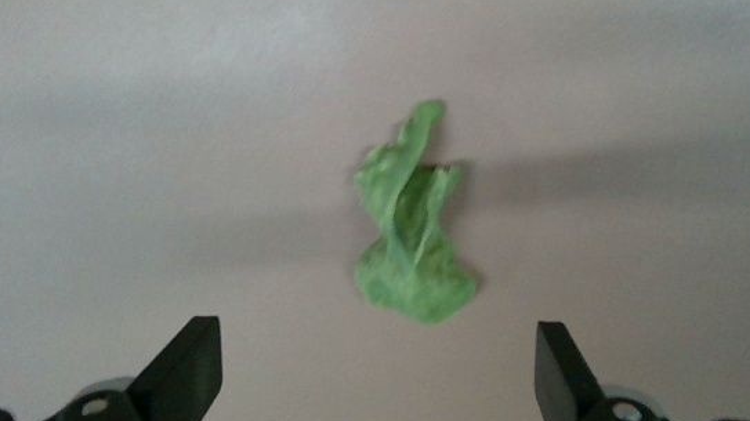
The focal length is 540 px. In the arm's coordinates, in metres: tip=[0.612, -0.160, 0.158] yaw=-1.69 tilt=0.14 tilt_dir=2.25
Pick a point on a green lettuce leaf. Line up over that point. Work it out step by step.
Green lettuce leaf: at (406, 273)
Spot straight below the gripper: (418, 208)
Error right in the picture ≈ -0.006 m
Error up in the picture ≈ -0.032 m
Picture right, in the arm's axes = (cos(yaw), sin(yaw)) = (cos(-1.69), sin(-1.69)) = (-0.119, -0.993)
Picture up, in the arm's axes = (-sin(yaw), cos(yaw)) = (0.993, -0.119)
Move = error right * picture right + error up * picture up = -0.006 * (-0.119, -0.993) + (-0.032) * (0.993, -0.119) = (-0.031, 0.010) m
Target = tip + move = (0.612, -0.160) + (-0.031, 0.010) = (0.581, -0.150) m
Length of the move = sqrt((-0.031)^2 + 0.010^2) = 0.033 m
Lined up already (within 0.02 m)? 0.033 >= 0.02, so no
